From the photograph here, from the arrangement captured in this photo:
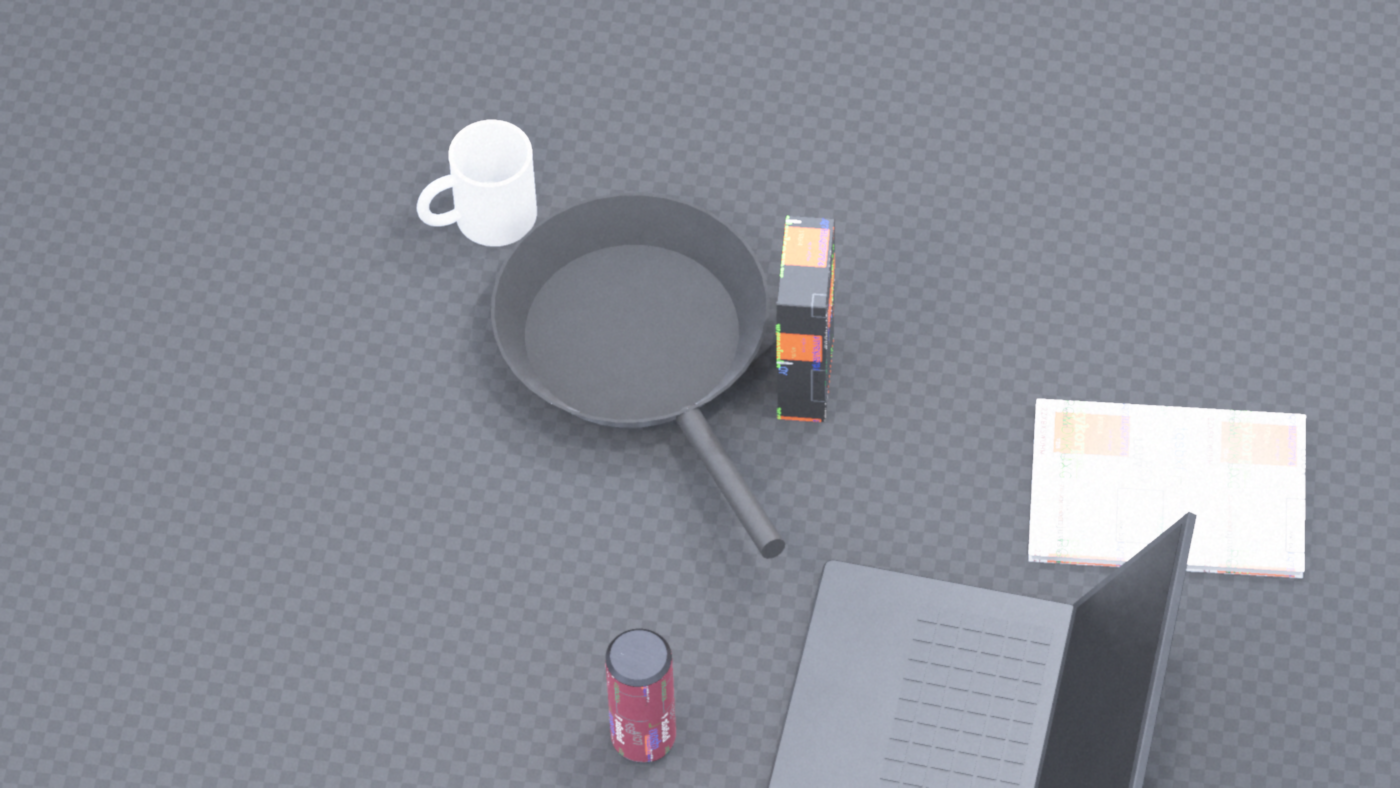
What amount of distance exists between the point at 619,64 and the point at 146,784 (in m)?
0.824

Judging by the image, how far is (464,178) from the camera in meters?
3.796

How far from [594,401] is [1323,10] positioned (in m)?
0.779

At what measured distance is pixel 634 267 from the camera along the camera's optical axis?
384.5 cm

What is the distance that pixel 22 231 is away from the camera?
3885 millimetres

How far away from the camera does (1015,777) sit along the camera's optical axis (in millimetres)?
3550

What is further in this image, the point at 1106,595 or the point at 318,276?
the point at 318,276

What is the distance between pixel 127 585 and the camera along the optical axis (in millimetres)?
3682

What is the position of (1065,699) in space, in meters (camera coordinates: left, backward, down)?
(-0.296, -3.561, 0.248)

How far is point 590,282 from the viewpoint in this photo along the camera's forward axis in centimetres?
383.7

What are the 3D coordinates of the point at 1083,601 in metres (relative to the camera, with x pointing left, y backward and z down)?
(-0.316, -3.620, 0.171)

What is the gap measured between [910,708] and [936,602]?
0.104 m

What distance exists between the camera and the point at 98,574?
368.8cm

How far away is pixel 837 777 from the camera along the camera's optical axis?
3554mm

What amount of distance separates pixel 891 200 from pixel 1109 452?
1.072ft

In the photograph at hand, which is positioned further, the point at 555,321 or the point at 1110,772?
the point at 555,321
